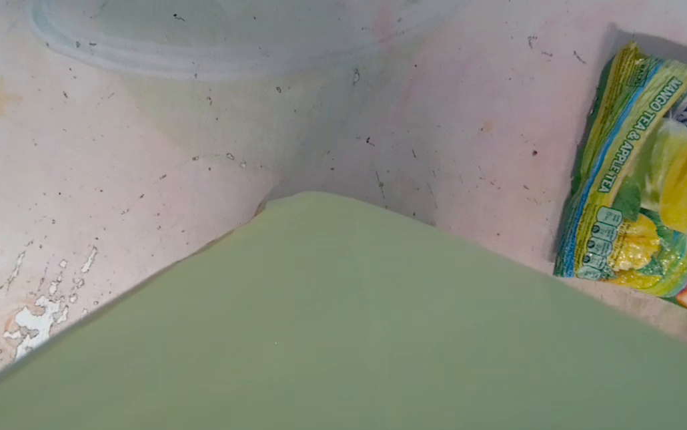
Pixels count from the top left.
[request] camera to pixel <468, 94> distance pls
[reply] 27.4 cm
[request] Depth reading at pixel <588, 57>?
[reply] 27.3 cm
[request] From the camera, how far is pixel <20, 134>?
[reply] 27.9 cm
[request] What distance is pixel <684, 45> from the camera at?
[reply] 27.2 cm
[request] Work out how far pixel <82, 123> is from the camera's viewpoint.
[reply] 27.8 cm
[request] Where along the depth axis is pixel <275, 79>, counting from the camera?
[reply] 27.5 cm
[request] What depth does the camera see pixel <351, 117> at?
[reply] 27.6 cm
